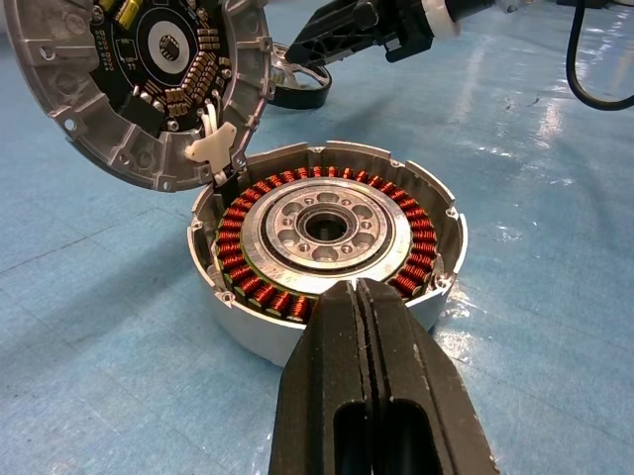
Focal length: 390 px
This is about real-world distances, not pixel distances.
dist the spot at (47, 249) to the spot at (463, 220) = 16.8 centimeters
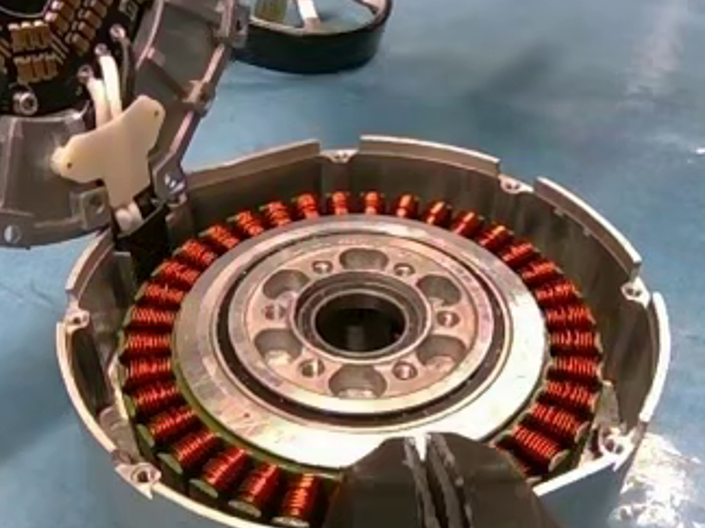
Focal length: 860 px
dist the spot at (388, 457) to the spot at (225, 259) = 6.5 centimeters
